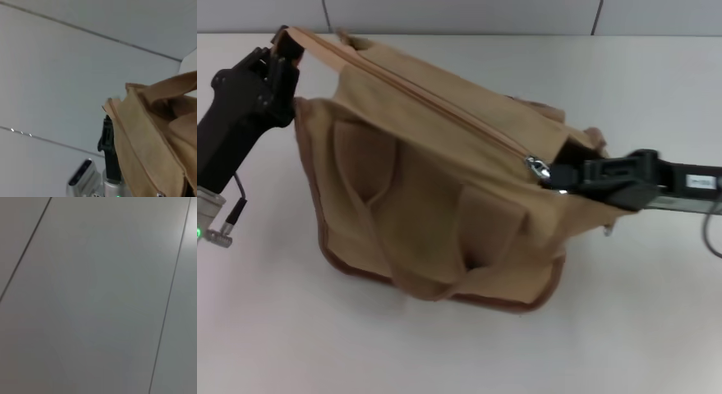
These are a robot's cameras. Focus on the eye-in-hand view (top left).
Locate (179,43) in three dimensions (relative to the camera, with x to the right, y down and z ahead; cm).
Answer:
(27.0, -18.3, 82.4)

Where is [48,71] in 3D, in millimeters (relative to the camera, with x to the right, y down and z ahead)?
(-174, -95, 872)

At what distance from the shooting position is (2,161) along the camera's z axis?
2.689ft

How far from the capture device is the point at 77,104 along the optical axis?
2.828 feet

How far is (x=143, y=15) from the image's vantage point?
758 millimetres

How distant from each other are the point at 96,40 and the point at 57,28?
0.145 metres

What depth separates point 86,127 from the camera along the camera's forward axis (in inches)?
33.59

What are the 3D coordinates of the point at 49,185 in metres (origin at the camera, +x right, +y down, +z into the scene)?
(-0.158, 0.283, 0.817)

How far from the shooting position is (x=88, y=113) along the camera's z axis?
86.0 cm

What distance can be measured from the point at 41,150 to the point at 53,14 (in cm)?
46.5

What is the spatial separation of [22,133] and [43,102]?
0.123 metres

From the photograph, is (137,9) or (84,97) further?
(84,97)

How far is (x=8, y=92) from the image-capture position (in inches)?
33.66

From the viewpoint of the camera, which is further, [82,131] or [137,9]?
[82,131]

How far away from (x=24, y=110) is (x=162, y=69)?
0.506 meters

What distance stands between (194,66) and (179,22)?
0.468ft

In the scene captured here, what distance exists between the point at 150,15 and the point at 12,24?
0.474m

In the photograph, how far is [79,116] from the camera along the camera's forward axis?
857 mm

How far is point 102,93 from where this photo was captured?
873 mm

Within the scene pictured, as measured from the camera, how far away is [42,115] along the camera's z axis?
849 millimetres
